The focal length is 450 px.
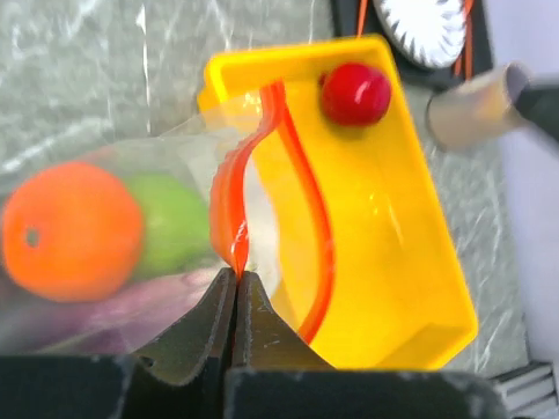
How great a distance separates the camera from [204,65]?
1.515ft

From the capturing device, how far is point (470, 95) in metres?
0.611

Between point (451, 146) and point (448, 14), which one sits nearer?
point (451, 146)

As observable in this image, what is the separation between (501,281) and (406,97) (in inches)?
12.67

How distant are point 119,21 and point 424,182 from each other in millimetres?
367

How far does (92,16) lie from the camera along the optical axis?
0.402 metres

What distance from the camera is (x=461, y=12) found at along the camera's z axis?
737 millimetres

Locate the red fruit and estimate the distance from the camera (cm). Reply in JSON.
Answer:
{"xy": [355, 94], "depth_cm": 49.2}

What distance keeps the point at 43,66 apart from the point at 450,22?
23.79 inches

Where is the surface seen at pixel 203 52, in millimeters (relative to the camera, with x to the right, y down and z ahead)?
(-78, -159, 463)

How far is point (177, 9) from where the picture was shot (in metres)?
0.455

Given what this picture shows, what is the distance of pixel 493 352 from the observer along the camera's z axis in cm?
66.7

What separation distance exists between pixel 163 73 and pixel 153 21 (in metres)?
0.052

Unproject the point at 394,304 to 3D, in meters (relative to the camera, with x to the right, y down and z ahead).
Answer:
(0.141, 0.118, 0.559)

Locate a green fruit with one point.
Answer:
[173,225]

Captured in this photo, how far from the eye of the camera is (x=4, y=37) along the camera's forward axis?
0.357m

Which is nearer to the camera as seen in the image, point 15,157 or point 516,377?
point 15,157

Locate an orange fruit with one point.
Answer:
(73, 229)

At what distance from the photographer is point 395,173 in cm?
56.1
